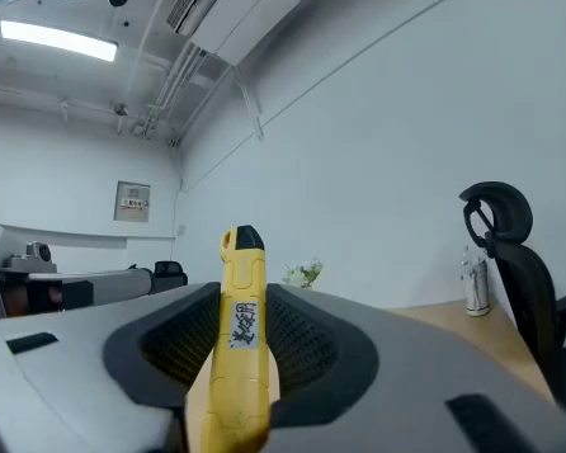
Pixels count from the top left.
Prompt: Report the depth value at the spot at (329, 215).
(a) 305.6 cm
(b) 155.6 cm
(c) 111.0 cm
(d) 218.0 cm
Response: c

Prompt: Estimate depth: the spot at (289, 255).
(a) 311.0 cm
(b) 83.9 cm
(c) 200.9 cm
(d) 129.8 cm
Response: d

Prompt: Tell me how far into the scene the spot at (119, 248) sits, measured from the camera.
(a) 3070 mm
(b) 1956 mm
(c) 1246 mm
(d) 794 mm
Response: b

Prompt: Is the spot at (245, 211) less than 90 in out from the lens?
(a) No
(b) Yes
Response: b

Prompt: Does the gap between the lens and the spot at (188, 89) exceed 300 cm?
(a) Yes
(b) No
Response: b

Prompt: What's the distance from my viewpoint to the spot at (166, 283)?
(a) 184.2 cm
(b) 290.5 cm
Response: a

